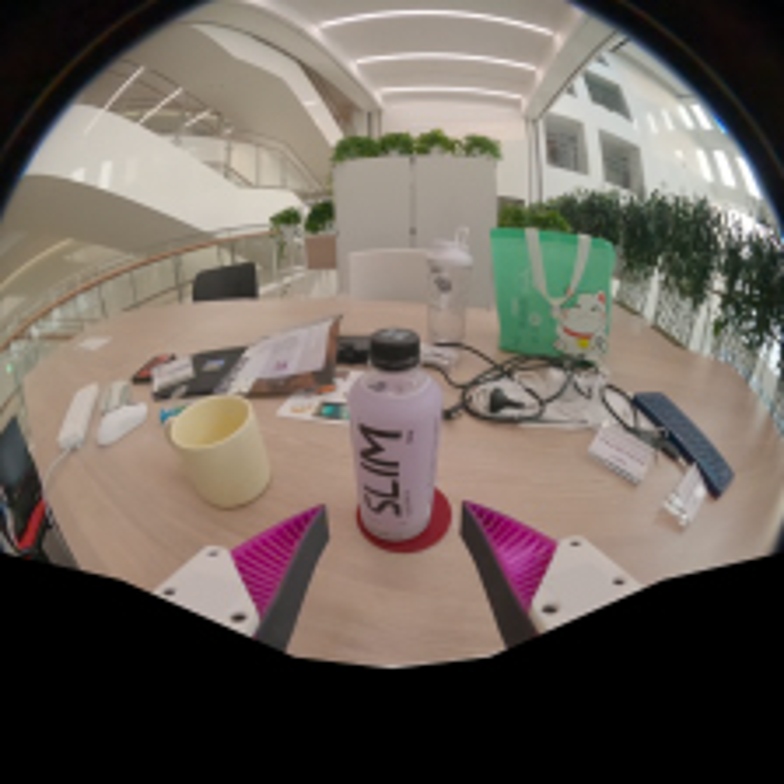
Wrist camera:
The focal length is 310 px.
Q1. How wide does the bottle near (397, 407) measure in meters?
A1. 0.057 meters

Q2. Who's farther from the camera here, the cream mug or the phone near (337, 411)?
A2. The phone

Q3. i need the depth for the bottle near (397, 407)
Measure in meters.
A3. 0.178 meters

